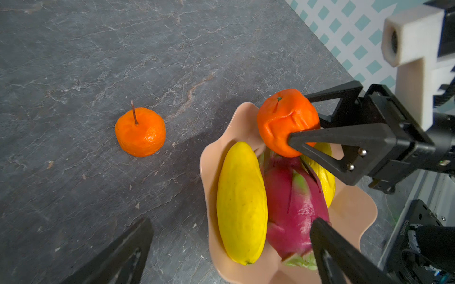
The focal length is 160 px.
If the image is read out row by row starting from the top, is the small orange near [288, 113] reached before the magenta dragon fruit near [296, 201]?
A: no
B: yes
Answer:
B
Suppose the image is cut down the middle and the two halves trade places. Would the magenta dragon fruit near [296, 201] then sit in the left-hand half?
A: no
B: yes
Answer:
B
